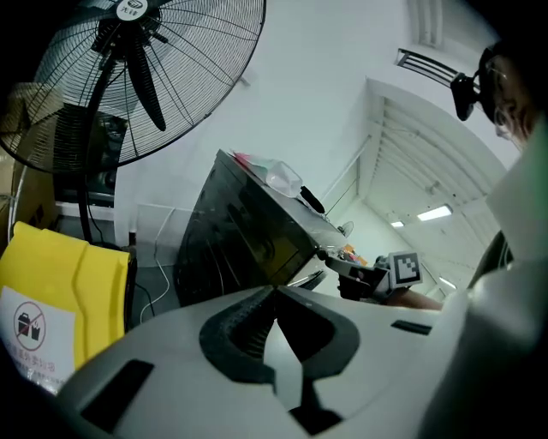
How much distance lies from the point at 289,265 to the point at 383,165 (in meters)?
3.439

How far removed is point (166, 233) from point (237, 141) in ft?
2.199

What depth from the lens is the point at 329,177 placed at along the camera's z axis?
1.836 m

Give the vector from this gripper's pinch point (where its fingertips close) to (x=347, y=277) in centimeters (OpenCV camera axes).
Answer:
(14.4, 6.3, 12.5)

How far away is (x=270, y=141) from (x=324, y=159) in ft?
2.854

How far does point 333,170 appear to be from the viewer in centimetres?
174.4

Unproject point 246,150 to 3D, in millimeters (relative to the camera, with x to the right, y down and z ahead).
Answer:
(-183, -469, 791)

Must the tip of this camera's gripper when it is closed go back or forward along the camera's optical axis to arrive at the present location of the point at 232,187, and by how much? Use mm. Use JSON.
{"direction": "forward", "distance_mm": 237}

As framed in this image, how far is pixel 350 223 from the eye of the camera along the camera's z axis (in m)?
3.132

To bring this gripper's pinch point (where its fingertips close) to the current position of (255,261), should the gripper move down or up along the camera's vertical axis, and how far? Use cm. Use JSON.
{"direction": "down", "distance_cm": 3.3}

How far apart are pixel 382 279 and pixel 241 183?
37.6 centimetres

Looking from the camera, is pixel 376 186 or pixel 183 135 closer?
pixel 183 135

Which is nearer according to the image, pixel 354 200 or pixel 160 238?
pixel 160 238

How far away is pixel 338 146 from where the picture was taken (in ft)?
4.566

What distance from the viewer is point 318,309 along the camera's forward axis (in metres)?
0.066

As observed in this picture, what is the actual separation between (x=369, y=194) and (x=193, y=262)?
511.8 centimetres

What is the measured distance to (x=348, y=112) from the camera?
41.51 inches

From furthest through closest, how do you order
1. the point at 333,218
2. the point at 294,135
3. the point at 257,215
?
the point at 333,218, the point at 294,135, the point at 257,215

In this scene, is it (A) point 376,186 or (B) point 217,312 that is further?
(A) point 376,186

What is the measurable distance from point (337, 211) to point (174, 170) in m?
4.338

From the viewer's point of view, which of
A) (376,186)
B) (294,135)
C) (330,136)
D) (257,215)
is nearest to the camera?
(257,215)

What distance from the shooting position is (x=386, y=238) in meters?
3.824

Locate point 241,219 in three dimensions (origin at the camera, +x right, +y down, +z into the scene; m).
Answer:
(-0.079, -0.002, 0.310)

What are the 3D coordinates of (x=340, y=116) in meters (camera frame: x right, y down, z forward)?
(0.685, -1.077, 1.032)

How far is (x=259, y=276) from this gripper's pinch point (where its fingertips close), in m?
0.168

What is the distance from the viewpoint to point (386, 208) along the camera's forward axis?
3552 mm

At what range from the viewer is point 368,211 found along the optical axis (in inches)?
165.79
